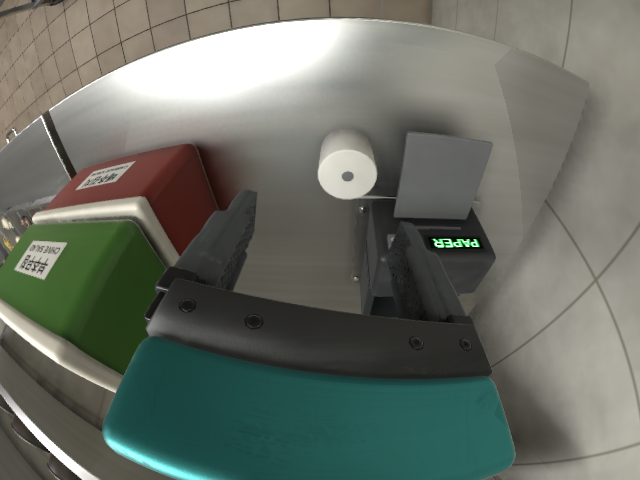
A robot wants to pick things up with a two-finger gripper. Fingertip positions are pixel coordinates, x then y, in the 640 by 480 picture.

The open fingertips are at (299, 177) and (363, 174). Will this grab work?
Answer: No

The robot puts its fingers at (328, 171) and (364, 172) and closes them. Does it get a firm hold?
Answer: No

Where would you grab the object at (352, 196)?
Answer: [[310, 163], [383, 160]]

